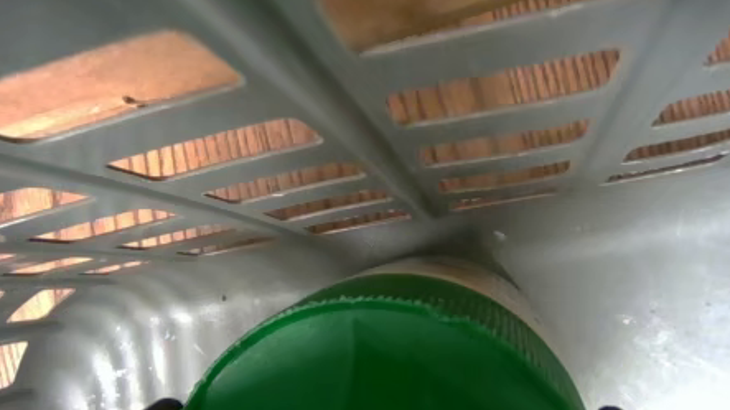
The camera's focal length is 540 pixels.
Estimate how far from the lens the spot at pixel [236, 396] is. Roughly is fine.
8 cm
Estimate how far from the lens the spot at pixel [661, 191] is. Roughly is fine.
14 cm
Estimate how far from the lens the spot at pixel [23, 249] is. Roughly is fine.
11 cm
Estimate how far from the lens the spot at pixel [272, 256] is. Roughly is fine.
16 cm
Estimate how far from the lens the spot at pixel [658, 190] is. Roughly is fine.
14 cm
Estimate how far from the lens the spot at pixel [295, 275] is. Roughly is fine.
16 cm
